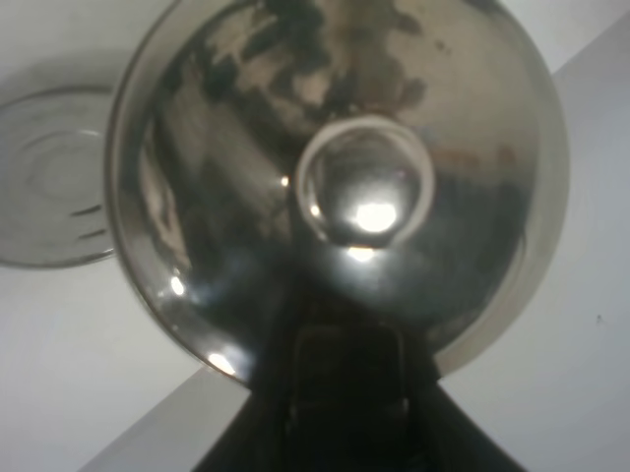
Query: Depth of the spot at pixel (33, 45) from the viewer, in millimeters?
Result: 191 mm
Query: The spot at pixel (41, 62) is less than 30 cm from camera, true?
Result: Yes
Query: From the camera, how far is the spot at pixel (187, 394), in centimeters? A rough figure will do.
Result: 44 cm
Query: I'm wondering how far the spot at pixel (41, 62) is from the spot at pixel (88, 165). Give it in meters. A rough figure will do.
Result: 0.05 m
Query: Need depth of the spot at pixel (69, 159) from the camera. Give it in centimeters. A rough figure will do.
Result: 23 cm
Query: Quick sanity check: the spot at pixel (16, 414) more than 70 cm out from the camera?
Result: No
